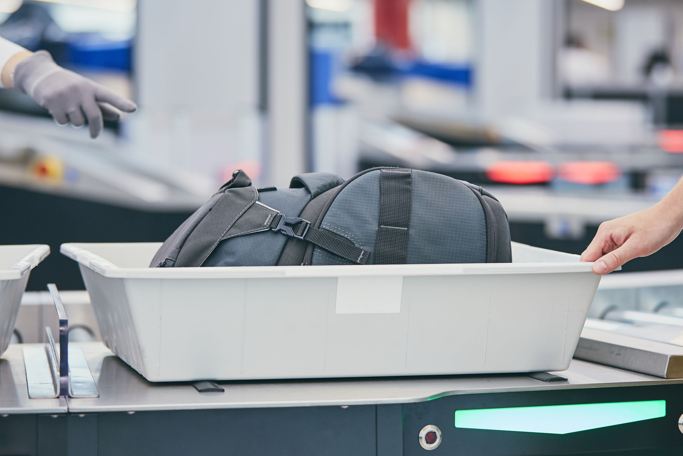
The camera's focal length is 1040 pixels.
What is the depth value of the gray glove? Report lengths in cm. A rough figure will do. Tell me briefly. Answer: Somewhere near 159 cm.
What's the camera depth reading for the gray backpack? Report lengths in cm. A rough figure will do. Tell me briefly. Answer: It's roughly 135 cm from the lens.
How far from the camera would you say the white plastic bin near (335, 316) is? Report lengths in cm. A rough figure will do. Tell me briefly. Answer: 131 cm, roughly.
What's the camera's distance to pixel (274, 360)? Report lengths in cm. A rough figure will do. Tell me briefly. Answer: It's about 132 cm away.
